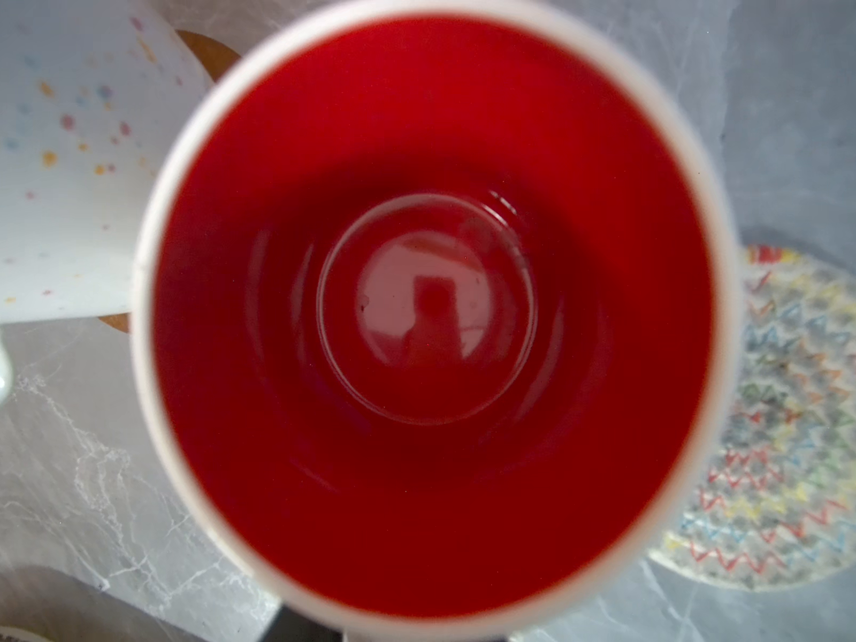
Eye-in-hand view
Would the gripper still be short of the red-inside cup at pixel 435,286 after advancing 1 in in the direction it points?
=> Yes
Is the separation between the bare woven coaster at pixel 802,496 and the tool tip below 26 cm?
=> Yes
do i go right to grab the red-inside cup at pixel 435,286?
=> Yes
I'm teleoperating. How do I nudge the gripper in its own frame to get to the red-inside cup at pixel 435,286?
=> Right 0.7 in; up 1.5 in; forward 2.1 in
